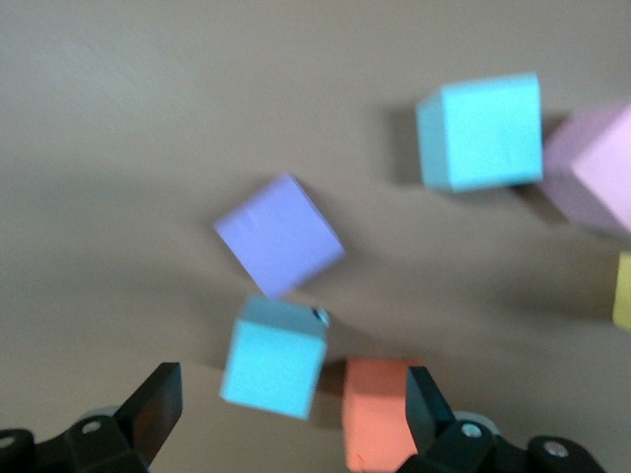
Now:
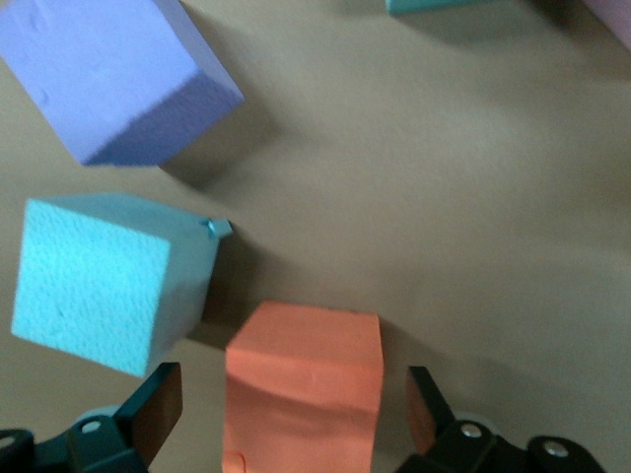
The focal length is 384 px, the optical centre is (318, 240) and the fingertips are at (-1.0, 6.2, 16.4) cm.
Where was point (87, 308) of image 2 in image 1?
[270, 381]
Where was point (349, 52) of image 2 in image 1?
[404, 210]
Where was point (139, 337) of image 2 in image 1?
[299, 393]
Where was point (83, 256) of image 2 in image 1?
[267, 350]
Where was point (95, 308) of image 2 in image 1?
[274, 380]
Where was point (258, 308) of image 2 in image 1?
[352, 364]
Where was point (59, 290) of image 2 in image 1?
[254, 371]
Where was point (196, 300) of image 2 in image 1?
[320, 365]
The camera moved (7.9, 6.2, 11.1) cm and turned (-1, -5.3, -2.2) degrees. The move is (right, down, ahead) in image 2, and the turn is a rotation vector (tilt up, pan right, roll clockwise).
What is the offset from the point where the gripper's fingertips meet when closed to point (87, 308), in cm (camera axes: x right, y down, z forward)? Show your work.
Match in image 1: (270, 381)
Lens distortion: small
With the camera's turn undone = (270, 381) rotated by (1, 5.3, 2.2) degrees = (301, 371)
Shift in x = 301 − 87 = 214 px
Pixels from centre = 301 − 318 = -17 px
Depth = (focal length × move right − pixels from centre × move ahead) ÷ shift = (384 × 7.9 − (-17) × 11.1) ÷ 214 = (3033.6 − (-188.7)) ÷ 214 = 3222.3 ÷ 214 = 15.1 cm
Right of the camera ≈ -9.3 cm
Down from the camera ≈ 2.7 cm
From the fingertips = (right, down, depth) − fingertips = (-9.3, 2.7, 15.1) − (-1.0, 6.2, 16.4) = (-8.3, -3.5, -1.3) cm
Between the fingers? no
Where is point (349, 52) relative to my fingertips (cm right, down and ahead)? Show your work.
Match in image 1: (404, 210)
Lens distortion: small
With the camera's turn undone = (404, 210) rotated by (1, 5.3, 2.2) degrees = (444, 206)
Shift in y = 206 − 52 = 154 px
Pixels from centre = 206 − 240 = -34 px
Depth = (focal length × move down − pixels from centre × move ahead) ÷ shift = (384 × 6.2 − (-34) × 11.1) ÷ 154 = (2380.8 − (-377.4)) ÷ 154 = 2758.2 ÷ 154 = 17.9 cm
Right of the camera = (x − centre x) × depth ÷ focal length = (349 − 318) × 17.9 ÷ 384 = 1.4 cm
Down from the camera = (y − centre y) × depth ÷ focal length = (52 − 240) × 17.9 ÷ 384 = -8.8 cm
From the fingertips = (right, down, depth) − fingertips = (1.4, -8.8, 17.9) − (-1.0, 6.2, 16.4) = (2.4, -15.0, 1.5) cm
Between the fingers? no
